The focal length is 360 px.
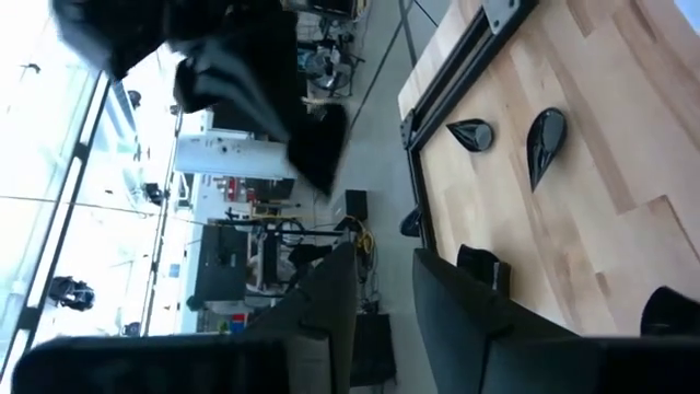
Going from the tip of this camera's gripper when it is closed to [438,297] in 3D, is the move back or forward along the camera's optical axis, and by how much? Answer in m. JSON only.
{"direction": "back", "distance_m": 0.028}

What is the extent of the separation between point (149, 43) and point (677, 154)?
398mm

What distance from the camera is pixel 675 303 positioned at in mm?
251

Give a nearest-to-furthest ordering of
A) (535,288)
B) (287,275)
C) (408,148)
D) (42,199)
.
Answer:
(535,288)
(408,148)
(42,199)
(287,275)

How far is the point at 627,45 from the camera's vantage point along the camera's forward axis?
1.075ft

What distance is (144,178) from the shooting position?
4.63 m

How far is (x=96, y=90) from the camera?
8.845 feet

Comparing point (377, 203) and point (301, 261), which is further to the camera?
point (301, 261)

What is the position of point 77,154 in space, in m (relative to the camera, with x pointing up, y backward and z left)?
(0.319, -2.469, 1.945)

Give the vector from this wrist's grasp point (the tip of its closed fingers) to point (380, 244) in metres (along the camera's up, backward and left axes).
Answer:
(-0.371, -3.008, -0.227)

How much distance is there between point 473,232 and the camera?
53.3 centimetres

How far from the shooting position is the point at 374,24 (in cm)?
355.8

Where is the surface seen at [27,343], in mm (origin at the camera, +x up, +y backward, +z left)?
(-830, -2038, 1888)

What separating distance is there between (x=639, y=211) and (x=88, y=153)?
3.11 m

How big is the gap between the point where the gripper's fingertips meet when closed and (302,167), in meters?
0.13

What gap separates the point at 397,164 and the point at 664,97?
259.7 centimetres

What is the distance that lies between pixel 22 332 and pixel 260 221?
1765 millimetres

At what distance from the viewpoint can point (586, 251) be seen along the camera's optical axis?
1.164ft

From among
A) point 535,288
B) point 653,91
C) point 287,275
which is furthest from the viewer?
point 287,275

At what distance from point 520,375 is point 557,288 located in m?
0.40

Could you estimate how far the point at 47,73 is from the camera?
2.93 m

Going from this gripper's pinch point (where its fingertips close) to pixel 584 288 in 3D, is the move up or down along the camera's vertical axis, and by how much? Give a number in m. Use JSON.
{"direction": "down", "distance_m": 0.070}

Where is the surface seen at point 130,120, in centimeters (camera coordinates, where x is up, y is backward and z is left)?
(100.0, -443.2, 280.6)

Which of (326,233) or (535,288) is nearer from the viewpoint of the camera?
(535,288)

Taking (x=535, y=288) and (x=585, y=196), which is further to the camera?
(x=535, y=288)

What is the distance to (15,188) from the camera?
8.584ft

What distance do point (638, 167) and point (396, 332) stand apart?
8.567 ft
